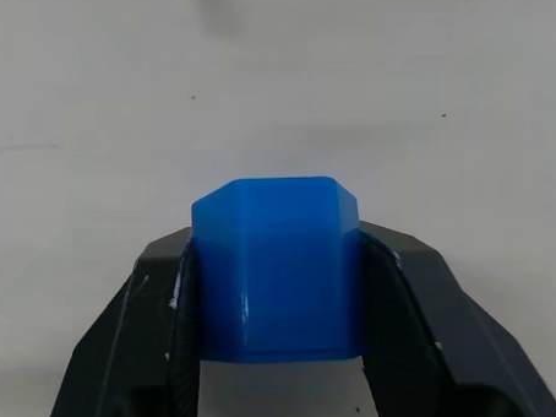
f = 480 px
For the blue block, is its width over 0.013m?
=> yes
Tell me the distance from the viewpoint to the blue block. (Unit: metres) Roughly is fine. Leave out the unit.
=> 0.08
